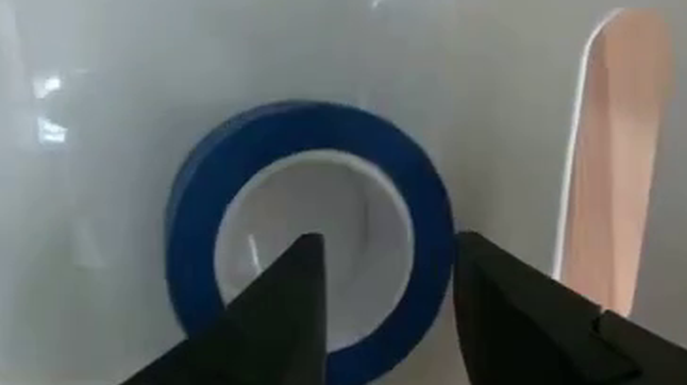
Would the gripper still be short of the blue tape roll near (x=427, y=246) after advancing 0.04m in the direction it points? Nope
